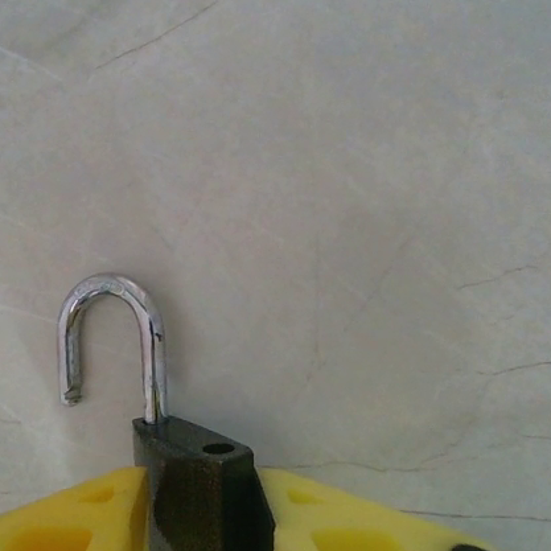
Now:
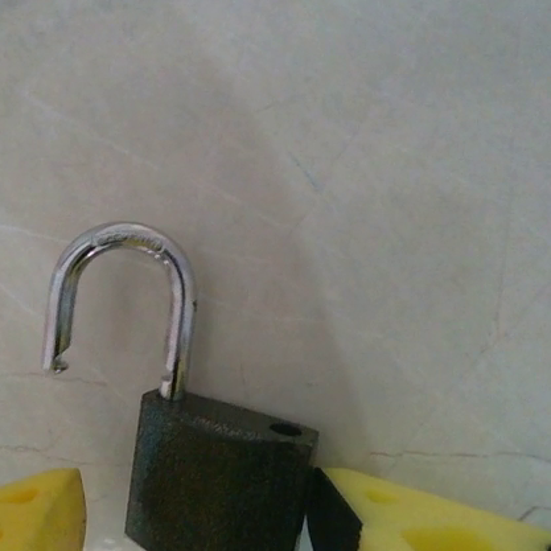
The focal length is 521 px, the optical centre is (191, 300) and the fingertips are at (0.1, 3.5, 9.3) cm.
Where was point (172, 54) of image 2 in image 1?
[53, 143]
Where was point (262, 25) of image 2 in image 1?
[120, 118]
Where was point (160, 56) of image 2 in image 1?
[44, 145]
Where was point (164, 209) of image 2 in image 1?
[55, 270]
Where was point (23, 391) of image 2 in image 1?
out of view
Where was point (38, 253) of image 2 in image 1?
out of view
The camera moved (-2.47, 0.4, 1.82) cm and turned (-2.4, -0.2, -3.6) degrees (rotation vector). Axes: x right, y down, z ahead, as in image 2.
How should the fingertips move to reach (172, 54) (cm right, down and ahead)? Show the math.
Match in image 1: (53, 143)
Lens distortion: small
Corrected for the turn = (53, 143) rotated by (2.4, 0.2, 3.6) degrees = (64, 111)
Shift in x = 64 - 172 = -108 px
Pixels from centre = 64 - 191 = -127 px
Depth = (focal length · move right - pixels from centre · move ahead) / shift = (521 · (-2.47) - (-127) · 1.82) / (-108) = (-1286.87 - (-231.14)) / (-108) = -1055.73 / (-108) = 9.8 cm
Right of the camera = (x - centre x) · depth / focal length = (172 - 191) · 9.8 / 521 = -0.4 cm
Down from the camera = (y - centre y) · depth / focal length = (54 - 300) · 9.8 / 521 = -4.6 cm
Offset = (right, down, depth) - fingertips = (-0.4, -4.6, 9.8) - (0.1, 3.5, 9.3) = (-0.5, -8.1, 0.5) cm
Between the fingers? no
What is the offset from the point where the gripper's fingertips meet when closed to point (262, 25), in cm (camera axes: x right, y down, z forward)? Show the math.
Match in image 1: (120, 118)
Lens distortion: small
Corrected for the turn = (120, 118) rotated by (2.4, 0.2, 3.6) degrees = (133, 89)
Shift in x = 133 - 262 = -129 px
Pixels from centre = 133 - 191 = -58 px
Depth = (focal length · move right - pixels from centre · move ahead) / shift = (521 · (-2.47) - (-58) · 1.82) / (-129) = (-1286.87 - (-105.56)) / (-129) = -1181.31 / (-129) = 9.2 cm
Right of the camera = (x - centre x) · depth / focal length = (262 - 191) · 9.2 / 521 = 1.3 cm
Down from the camera = (y - centre y) · depth / focal length = (25 - 300) · 9.2 / 521 = -4.9 cm
Offset = (right, down, depth) - fingertips = (1.3, -4.9, 9.2) - (0.1, 3.5, 9.3) = (1.2, -8.4, -0.1) cm
Between the fingers? no
